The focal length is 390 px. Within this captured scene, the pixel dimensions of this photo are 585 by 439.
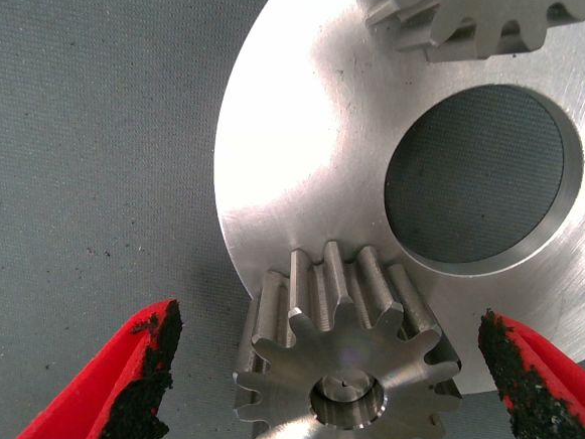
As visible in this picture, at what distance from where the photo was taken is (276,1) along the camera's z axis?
0.084 meters

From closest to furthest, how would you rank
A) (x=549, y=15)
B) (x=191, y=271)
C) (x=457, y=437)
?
1. (x=549, y=15)
2. (x=191, y=271)
3. (x=457, y=437)

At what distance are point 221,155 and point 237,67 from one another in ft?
0.067

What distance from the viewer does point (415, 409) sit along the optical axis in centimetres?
8.4

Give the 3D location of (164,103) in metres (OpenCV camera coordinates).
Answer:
(-0.033, -0.030, 0.103)

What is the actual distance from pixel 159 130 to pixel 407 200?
7.0 centimetres

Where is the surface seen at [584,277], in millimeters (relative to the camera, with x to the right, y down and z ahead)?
(85, 17, 112)

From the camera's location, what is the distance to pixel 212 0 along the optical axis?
95 millimetres

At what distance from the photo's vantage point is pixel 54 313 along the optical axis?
12.5 cm

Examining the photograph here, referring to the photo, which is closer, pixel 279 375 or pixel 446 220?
pixel 279 375

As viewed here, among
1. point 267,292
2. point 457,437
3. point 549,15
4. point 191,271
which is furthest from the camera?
point 457,437

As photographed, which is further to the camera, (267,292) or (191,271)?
(191,271)

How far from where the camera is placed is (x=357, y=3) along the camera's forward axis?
0.273 ft

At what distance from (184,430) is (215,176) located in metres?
0.102

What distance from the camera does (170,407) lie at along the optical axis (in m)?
0.139

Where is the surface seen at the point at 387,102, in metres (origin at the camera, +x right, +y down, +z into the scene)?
(0.022, -0.027, 0.091)

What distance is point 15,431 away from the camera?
144 millimetres

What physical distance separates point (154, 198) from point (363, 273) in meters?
0.062

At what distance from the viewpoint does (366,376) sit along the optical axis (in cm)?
8.9

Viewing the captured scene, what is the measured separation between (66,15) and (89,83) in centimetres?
1.6

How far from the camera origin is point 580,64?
0.303 feet

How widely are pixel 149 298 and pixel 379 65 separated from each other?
0.308ft

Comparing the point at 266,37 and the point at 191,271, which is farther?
the point at 191,271
